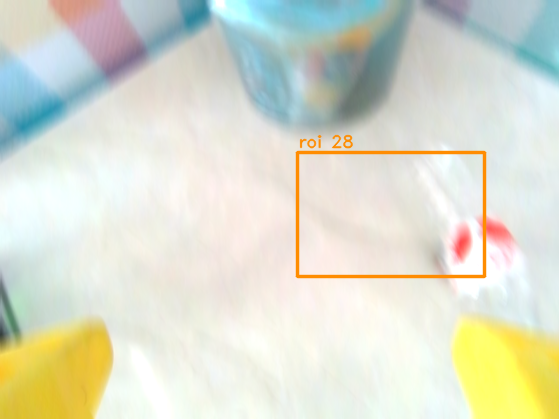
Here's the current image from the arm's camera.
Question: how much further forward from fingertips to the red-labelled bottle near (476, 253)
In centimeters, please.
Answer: Roughly 18.4 cm ahead of the tips.

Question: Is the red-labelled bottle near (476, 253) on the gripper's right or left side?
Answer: Easy: right.

